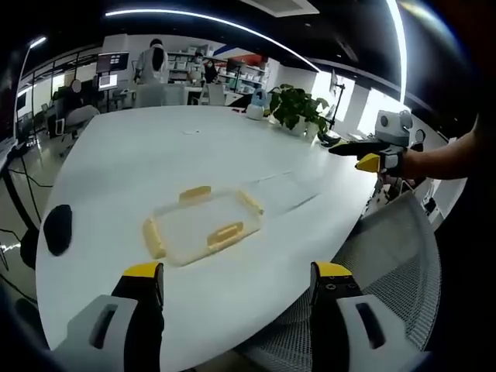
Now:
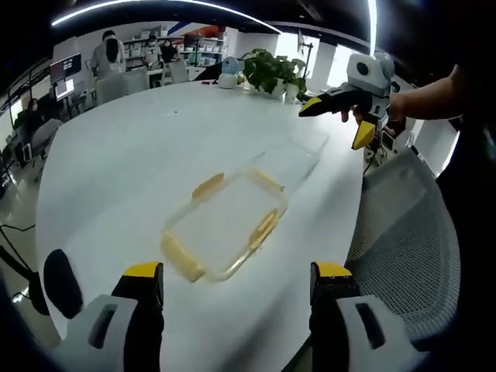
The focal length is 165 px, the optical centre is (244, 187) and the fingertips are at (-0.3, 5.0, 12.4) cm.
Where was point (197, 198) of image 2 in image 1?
[184, 201]
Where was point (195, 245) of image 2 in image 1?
[168, 234]
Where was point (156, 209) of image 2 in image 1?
[151, 201]
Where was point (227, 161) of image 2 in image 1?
[223, 180]
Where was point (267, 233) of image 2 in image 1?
[231, 242]
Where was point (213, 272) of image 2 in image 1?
[175, 258]
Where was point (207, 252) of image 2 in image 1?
[175, 241]
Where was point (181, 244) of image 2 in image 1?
[158, 229]
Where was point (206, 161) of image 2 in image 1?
[205, 176]
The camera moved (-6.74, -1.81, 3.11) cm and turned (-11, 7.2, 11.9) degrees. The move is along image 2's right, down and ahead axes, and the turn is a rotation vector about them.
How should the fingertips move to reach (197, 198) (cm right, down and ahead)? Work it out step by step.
Same point in image 1: (184, 201)
Lens distortion: small
Without the rotation = (184, 201) rotated by (11, -7.2, -11.9) degrees = (161, 184)
Shift in x = 161 - 197 = -36 px
Pixels from centre = 161 - 244 = -83 px
Depth = (focal length × move right - pixels from centre × move ahead) / shift = (165 × (-6.74) - (-83) × 3.11) / (-36) = (-1112.1 - (-258.13)) / (-36) = -853.97 / (-36) = 23.7 cm
Right of the camera ≈ -7.1 cm
Down from the camera ≈ 1.6 cm
Offset = (right, down, depth) - fingertips = (-7.1, 1.6, 23.7) - (-0.3, 5.0, 12.4) = (-6.8, -3.4, 11.3) cm
Would closing now pinch that exact spot? no
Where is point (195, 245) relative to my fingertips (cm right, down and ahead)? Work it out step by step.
Same point in image 1: (168, 234)
Lens distortion: too large to triangulate
Depth ≈ 18.5 cm
Right of the camera ≈ -6.0 cm
Down from the camera ≈ 7.0 cm
Offset = (right, down, depth) - fingertips = (-6.0, 7.0, 18.5) - (-0.3, 5.0, 12.4) = (-5.7, 2.0, 6.1) cm
Would closing now pinch that exact spot? no
